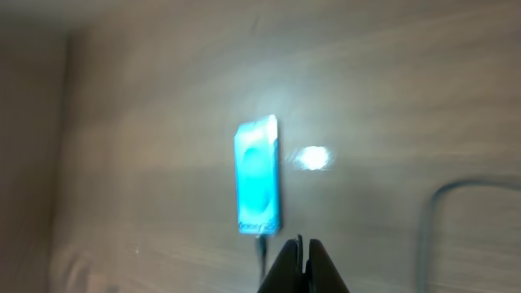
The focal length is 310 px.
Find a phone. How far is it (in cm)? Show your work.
Pixel: (259, 222)
Endpoints: (255, 121), (259, 233)
Apparent span = sqrt((259 - 255)**2 + (233 - 121)**2) = 112 px
Physical span ~ 15.2 cm
Depth = focal length * physical span / apparent span = 310 * 15.2 / 112 = 42.1 cm
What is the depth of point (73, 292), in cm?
70.2
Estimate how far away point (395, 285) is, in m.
0.315
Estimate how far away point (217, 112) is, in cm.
48.0
